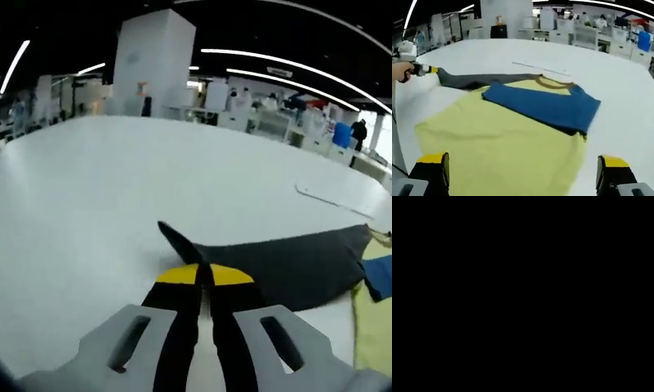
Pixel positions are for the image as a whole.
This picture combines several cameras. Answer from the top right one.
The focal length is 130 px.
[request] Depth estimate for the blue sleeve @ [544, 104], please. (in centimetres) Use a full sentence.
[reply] From the viewpoint of this photo, the blue sleeve @ [544, 104] is 31.9 cm away.
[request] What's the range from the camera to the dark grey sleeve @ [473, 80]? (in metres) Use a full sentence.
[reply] The depth of the dark grey sleeve @ [473, 80] is 0.452 m.
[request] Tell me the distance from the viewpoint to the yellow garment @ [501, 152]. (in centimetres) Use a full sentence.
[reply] The distance between the lens and the yellow garment @ [501, 152] is 21.5 cm.
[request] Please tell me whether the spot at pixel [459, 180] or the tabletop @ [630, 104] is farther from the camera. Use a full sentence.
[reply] Between the spot at pixel [459, 180] and the tabletop @ [630, 104], the greater distance from the camera belongs to the tabletop @ [630, 104].
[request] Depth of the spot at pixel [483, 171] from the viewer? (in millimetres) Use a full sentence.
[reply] The spot at pixel [483, 171] has a depth from the camera of 183 mm.
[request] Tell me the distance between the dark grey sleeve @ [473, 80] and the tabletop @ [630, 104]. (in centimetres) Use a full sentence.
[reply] The vector from the dark grey sleeve @ [473, 80] to the tabletop @ [630, 104] has a length of 54.0 cm.
